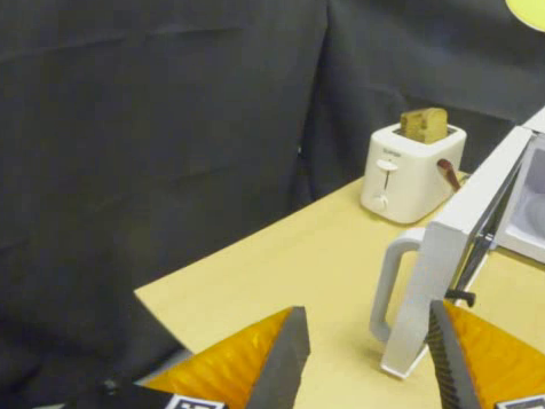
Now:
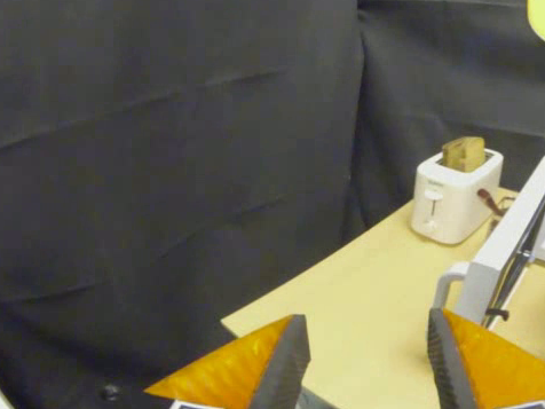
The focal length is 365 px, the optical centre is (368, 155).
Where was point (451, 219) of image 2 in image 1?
[405, 194]
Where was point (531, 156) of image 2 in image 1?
[494, 137]
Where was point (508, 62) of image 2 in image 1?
[479, 41]
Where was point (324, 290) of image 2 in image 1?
[259, 264]
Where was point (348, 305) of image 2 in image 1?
[284, 282]
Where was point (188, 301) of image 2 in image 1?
[115, 269]
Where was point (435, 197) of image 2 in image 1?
[389, 168]
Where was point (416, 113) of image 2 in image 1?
[376, 86]
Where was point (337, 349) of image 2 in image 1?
hidden
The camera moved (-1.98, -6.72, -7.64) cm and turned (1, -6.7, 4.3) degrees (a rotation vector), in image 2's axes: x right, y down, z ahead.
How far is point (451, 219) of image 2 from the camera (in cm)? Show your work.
In image 1: (405, 194)
Lens distortion: too large to triangulate
Depth ~ 74.6 cm
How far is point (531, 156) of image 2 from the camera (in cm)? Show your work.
In image 1: (494, 137)
Lens distortion: too large to triangulate
Depth ~ 103.4 cm
